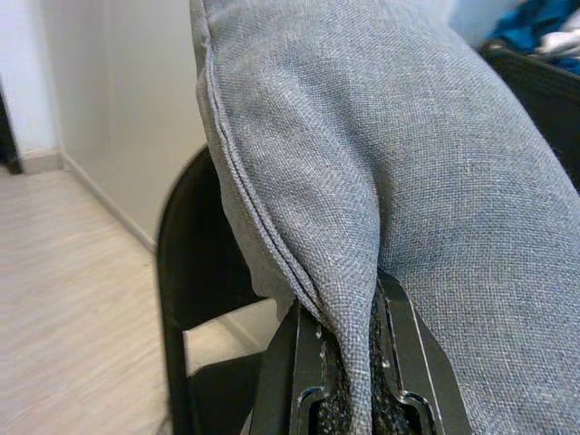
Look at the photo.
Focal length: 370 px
Q1. For the surface at column 325, row 53 and the surface at column 391, row 326, which is farther from the camera? Answer in a sentence.
A1. That's the surface at column 325, row 53.

Q2. How far does the surface at column 480, row 125 sit from the surface at column 155, row 406 in cm? Tell me briefly.
A2. Around 94.4 cm, point to point.

Q3. the surface at column 158, row 249 further than 20 cm from cam
A3. yes

Q4. Has the surface at column 88, row 347 got more than 60 cm of space between it and the camera?
A4. yes

